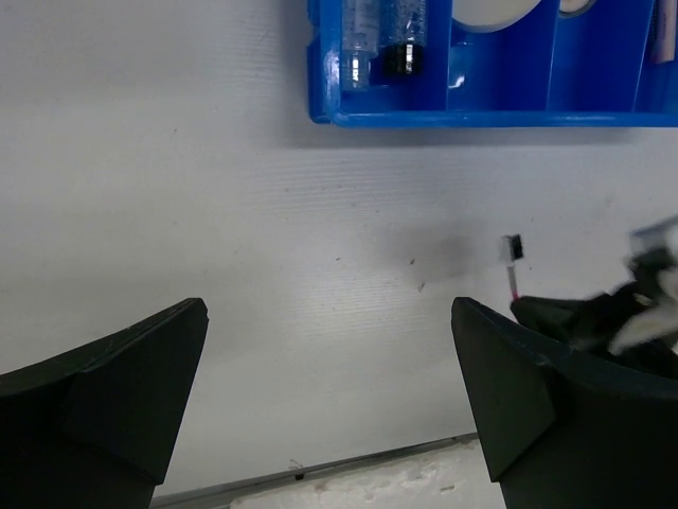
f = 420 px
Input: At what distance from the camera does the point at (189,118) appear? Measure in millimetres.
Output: 302 millimetres
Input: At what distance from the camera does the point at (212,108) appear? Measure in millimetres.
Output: 304 millimetres
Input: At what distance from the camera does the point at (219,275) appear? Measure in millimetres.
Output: 340 millimetres
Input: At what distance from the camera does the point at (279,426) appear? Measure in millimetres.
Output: 395 millimetres
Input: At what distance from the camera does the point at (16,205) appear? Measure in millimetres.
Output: 289 millimetres
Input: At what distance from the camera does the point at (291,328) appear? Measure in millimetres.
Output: 370 millimetres
